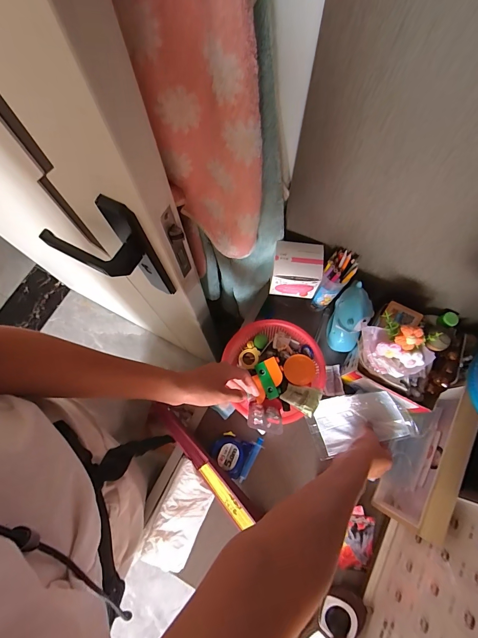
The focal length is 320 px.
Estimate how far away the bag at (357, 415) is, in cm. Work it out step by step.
Endpoints: (311, 432), (404, 408)
Physical span ≈ 16.5 cm
Span in the image = √((404 - 311)² + (432 - 408)²) = 96 px
Distance = focal length × physical span / span in the image = 320 × 16.5 / 96 = 55.0 cm
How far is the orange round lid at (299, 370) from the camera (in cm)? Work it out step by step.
Endpoints: (283, 370), (316, 370)
Physical span ≈ 5.9 cm
Span in the image = 316 - 283 = 33 px
Distance = focal length × physical span / span in the image = 320 × 5.9 / 33 = 57.2 cm
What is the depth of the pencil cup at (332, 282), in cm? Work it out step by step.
Endpoints: (354, 252), (313, 306)
Physical span ≈ 12.1 cm
Span in the image = √((354 - 313)² + (306 - 252)²) = 68 px
Distance = focal length × physical span / span in the image = 320 × 12.1 / 68 = 56.9 cm
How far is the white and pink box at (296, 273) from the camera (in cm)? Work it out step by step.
Endpoints: (300, 242), (294, 297)
Physical span ≈ 9.6 cm
Span in the image = √((300 - 294)² + (297 - 242)²) = 55 px
Distance = focal length × physical span / span in the image = 320 × 9.6 / 55 = 55.9 cm
